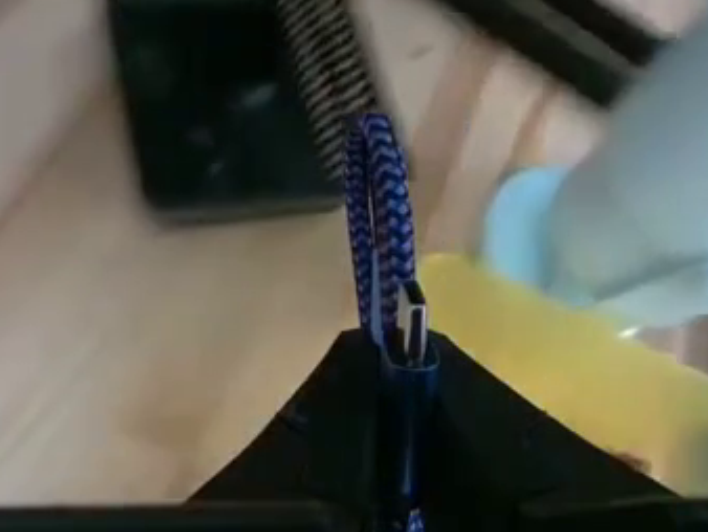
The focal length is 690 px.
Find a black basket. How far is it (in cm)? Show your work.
Location: (246, 80)
Edges: (117, 63), (353, 27)
Size in the image = sqrt((353 - 117)^2 + (63 - 27)^2) = 239 px
Actual size: about 10.9 cm
Distance = focal length * actual size / size in the image = 690 * 10.9 / 239 = 31.5 cm
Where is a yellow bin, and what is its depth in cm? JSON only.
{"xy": [656, 411], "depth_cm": 30.1}
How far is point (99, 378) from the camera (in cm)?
26.0
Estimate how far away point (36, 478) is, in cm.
23.9
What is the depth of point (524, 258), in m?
0.338
